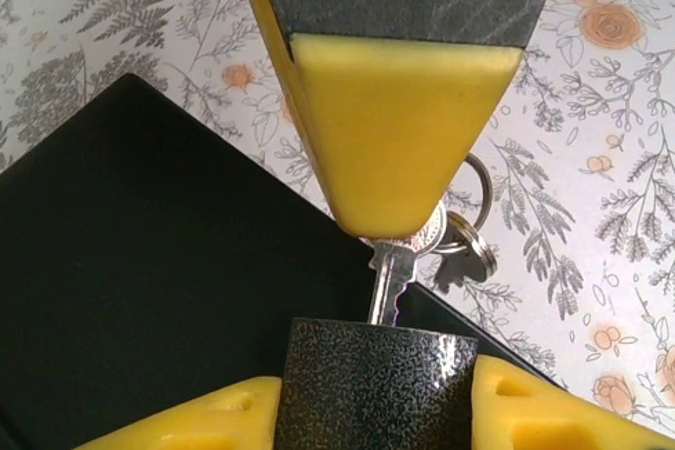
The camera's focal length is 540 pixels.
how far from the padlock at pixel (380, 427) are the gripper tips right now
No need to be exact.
Approximately 1 cm.
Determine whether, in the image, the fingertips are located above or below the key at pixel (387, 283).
Below.
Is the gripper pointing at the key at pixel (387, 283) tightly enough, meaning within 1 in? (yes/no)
Yes.
